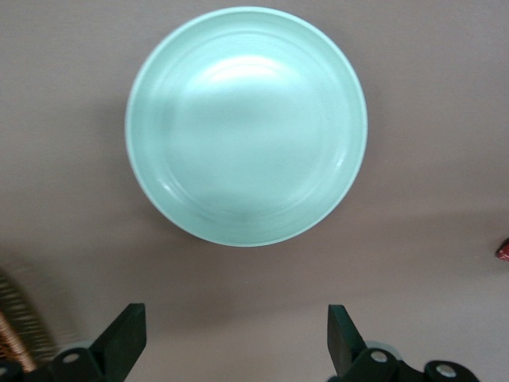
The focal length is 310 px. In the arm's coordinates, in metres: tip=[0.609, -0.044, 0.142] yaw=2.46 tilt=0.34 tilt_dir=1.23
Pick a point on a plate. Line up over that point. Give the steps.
Plate: pixel (246, 121)
Spot straight below the gripper: (228, 202)
Gap right in the image ≈ 0.021 m
Gap up in the image ≈ 0.075 m
Image right, in the arm's axes = (cos(yaw), sin(yaw)) = (cos(2.46), sin(2.46)) = (-0.777, 0.630)
Image up, in the arm's axes = (-sin(yaw), cos(yaw)) = (-0.630, -0.777)
Move = gap right · image right + gap up · image up = 0.021 · (-0.777, 0.630) + 0.075 · (-0.630, -0.777) = (-0.064, -0.045) m
Goal = tip + move = (0.609, -0.044) + (-0.064, -0.045) = (0.545, -0.089) m
Distance to move = √((-0.064)² + (-0.045)²) = 0.078 m
Already lined up (within 0.02 m)? 0.078 ≥ 0.02, so no
